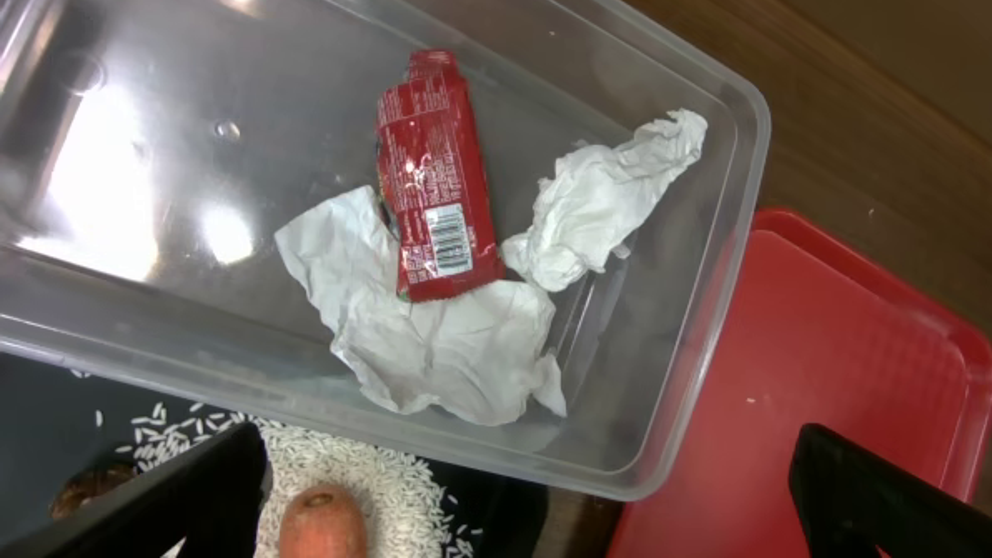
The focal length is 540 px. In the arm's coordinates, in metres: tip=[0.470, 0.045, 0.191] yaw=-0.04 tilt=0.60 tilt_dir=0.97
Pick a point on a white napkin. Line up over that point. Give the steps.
White napkin: pixel (445, 352)
Spot straight below the gripper: (409, 345)
Offset right in the image ≈ 0.018 m
Offset up in the image ≈ -0.005 m
Image right, in the arm's axes = (cos(yaw), sin(yaw)) = (cos(-0.04), sin(-0.04)) = (0.999, -0.040)
Image up, in the arm's axes = (-sin(yaw), cos(yaw)) = (0.040, 0.999)
Move = offset right × image right + offset up × image up = 0.018 × (0.999, -0.040) + (-0.005) × (0.040, 0.999) = (0.018, -0.006) m
Goal = tip + move = (0.470, 0.045) + (0.018, -0.006) = (0.488, 0.039) m
Length of the move = √(0.018² + (-0.006)²) = 0.019 m
Already lined up (within 0.02 m)? 0.019 < 0.02, so yes
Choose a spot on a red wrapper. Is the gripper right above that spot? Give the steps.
Red wrapper: pixel (430, 167)
Spot straight below the gripper: (409, 345)
Offset right in the image ≈ 0.008 m
Offset up in the image ≈ 0.081 m
Image right, in the arm's axes = (cos(yaw), sin(yaw)) = (cos(-0.04), sin(-0.04)) = (0.999, -0.040)
Image up, in the arm's axes = (-sin(yaw), cos(yaw)) = (0.040, 0.999)
Move = offset right × image right + offset up × image up = 0.008 × (0.999, -0.040) + 0.081 × (0.040, 0.999) = (0.011, 0.081) m
Goal = tip + move = (0.470, 0.045) + (0.011, 0.081) = (0.481, 0.126) m
Length of the move = √(0.011² + 0.081²) = 0.082 m
Lined up (within 0.02 m)? 0.082 ≥ 0.02, so no
